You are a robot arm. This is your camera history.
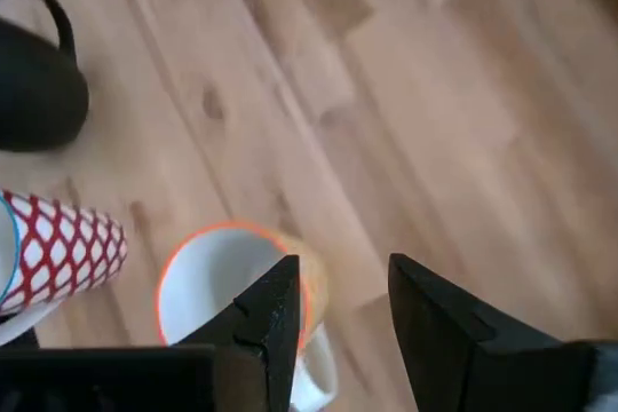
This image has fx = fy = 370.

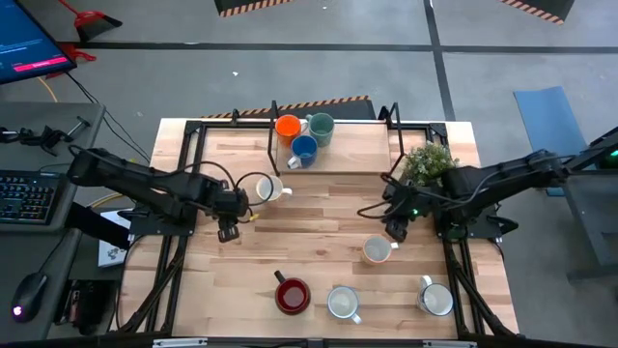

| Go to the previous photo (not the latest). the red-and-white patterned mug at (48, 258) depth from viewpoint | 241 mm |
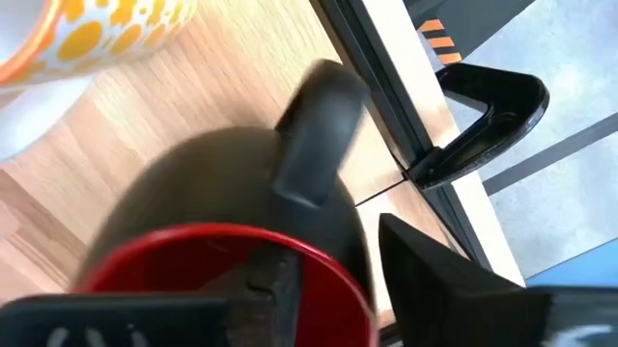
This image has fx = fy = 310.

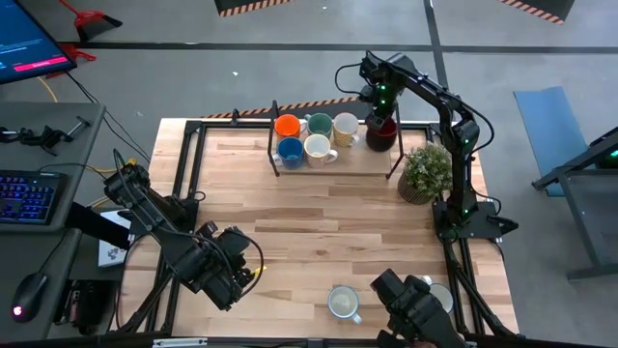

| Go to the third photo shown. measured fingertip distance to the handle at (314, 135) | 37 mm |
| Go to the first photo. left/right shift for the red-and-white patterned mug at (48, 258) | Left by 185 mm |
